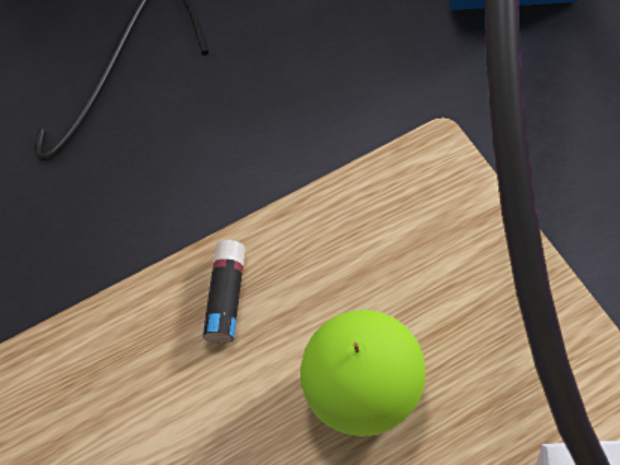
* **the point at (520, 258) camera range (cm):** 32.8
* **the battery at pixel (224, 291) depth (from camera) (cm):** 60.3
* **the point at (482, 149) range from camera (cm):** 65.6
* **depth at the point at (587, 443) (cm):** 34.3
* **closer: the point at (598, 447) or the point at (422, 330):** point at (598, 447)
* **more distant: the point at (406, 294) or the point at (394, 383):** point at (406, 294)
